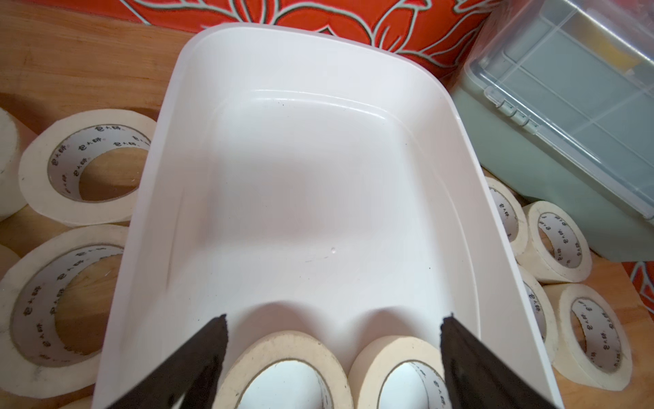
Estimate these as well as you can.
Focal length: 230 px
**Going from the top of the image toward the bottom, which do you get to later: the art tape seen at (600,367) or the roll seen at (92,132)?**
The art tape

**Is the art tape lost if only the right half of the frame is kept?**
No

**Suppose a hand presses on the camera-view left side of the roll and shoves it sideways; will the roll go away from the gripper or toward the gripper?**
Toward the gripper

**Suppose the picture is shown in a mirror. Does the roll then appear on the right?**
Yes

